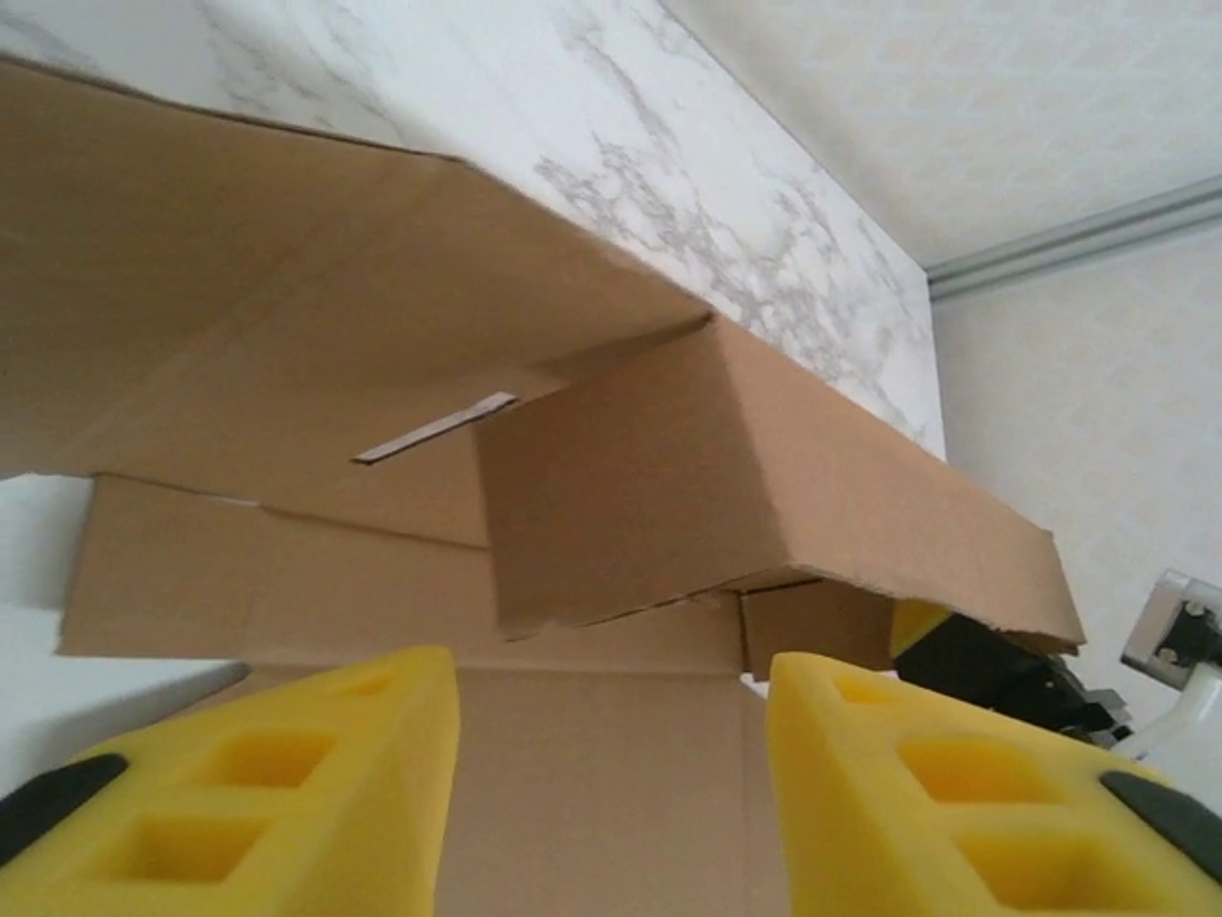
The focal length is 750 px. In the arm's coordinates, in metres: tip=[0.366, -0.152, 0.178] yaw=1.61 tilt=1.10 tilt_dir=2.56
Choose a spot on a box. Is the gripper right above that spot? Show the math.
Box: at (333, 367)
Going straight down, the gripper lands at: (152, 676)
Gap right in the image ≈ -0.014 m, after correcting for the viewing angle (in raw pixels, the point is right of the landing spot)
Gap up in the image ≈ 0.056 m
Image right, in the arm's axes = (cos(yaw), sin(yaw)) = (cos(1.61), sin(1.61)) = (-0.039, 0.999)
Image up, in the arm's axes = (-sin(yaw), cos(yaw)) = (-0.999, -0.039)
Move = gap right * image right + gap up * image up = -0.014 * (-0.039, 0.999) + 0.056 * (-0.999, -0.039) = (-0.055, -0.016) m
Goal = tip + move = (0.366, -0.152) + (-0.055, -0.016) = (0.311, -0.168) m
Length of the move = sqrt((-0.055)^2 + (-0.016)^2) = 0.057 m
Lined up (within 0.02 m)? 0.057 >= 0.02, so no
